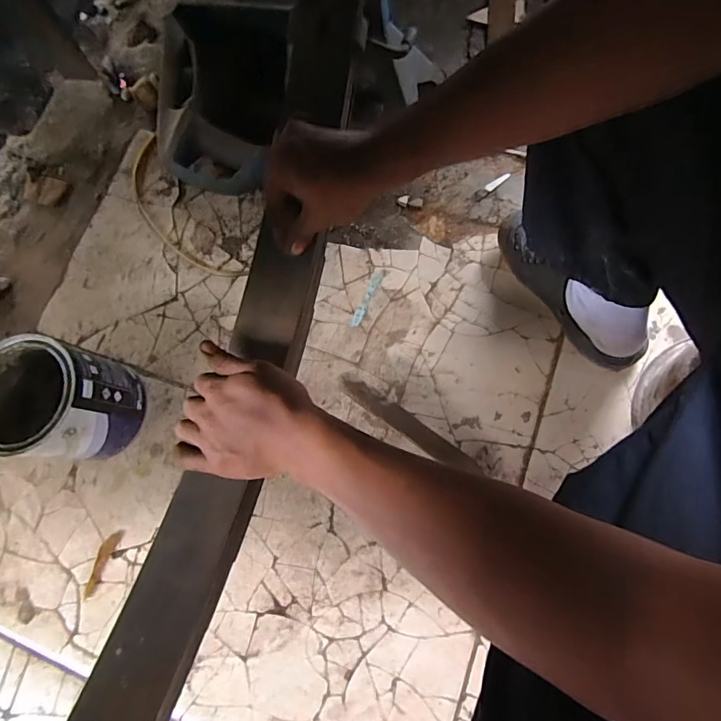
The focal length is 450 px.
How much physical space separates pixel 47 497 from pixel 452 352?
615 millimetres

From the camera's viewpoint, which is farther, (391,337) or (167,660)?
(391,337)

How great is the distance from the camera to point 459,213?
0.723 m

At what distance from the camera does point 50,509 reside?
669 mm

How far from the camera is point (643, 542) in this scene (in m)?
0.221

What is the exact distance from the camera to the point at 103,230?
77.0 cm

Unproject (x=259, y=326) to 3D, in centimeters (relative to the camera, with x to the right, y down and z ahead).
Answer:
(-9.7, -3.3, 44.8)

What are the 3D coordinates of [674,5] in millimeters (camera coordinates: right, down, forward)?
(178, -202, 245)

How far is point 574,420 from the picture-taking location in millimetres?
607

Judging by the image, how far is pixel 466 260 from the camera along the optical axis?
0.699 metres

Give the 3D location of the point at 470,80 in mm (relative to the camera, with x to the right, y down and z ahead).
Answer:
(76, -192, 304)

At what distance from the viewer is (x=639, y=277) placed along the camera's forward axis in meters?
0.472

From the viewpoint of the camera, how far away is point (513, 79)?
0.296 m

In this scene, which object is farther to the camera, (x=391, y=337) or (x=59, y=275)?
(x=59, y=275)

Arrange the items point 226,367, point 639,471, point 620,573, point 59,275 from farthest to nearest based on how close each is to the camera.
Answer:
point 59,275, point 226,367, point 639,471, point 620,573

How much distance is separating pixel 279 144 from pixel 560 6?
0.722 feet

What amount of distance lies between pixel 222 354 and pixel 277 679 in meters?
0.446

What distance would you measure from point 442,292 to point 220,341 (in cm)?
35.3

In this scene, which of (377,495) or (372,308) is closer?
(377,495)

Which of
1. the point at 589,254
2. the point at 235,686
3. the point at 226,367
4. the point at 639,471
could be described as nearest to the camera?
the point at 639,471

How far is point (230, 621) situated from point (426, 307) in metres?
0.508

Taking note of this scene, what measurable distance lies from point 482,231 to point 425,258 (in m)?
0.099

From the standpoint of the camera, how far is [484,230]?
70.7 centimetres
